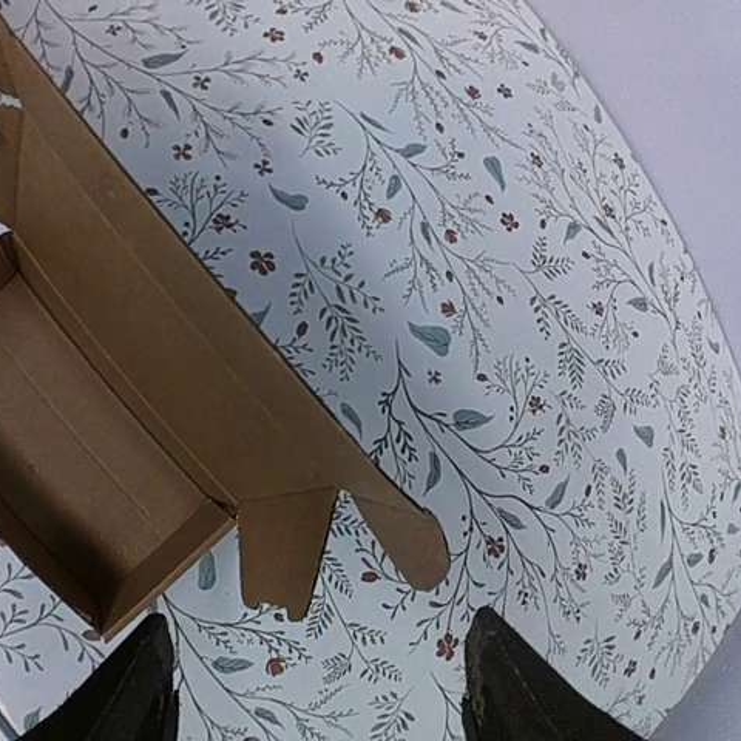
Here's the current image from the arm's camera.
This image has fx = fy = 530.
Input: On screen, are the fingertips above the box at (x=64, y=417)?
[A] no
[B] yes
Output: [A] no
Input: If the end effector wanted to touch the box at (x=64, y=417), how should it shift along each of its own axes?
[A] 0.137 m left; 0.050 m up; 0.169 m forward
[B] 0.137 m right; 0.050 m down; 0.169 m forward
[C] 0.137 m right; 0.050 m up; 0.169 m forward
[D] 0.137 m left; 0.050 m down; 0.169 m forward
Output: [D] 0.137 m left; 0.050 m down; 0.169 m forward
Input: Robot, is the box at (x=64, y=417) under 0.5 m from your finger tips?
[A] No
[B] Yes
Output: [B] Yes
